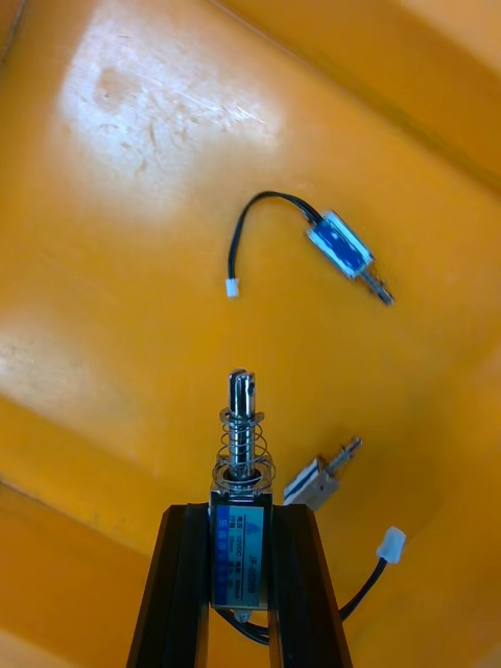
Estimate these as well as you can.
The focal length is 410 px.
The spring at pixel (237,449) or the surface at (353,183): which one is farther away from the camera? surface at (353,183)
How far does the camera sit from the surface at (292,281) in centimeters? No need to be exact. 20
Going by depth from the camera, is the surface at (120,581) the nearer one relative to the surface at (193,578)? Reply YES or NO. NO
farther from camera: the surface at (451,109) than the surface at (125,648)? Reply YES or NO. NO
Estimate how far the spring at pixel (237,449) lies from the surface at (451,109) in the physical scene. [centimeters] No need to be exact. 16
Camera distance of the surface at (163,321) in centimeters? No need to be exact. 21
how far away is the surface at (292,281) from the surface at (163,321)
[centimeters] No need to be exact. 7
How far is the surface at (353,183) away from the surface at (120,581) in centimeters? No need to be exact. 24
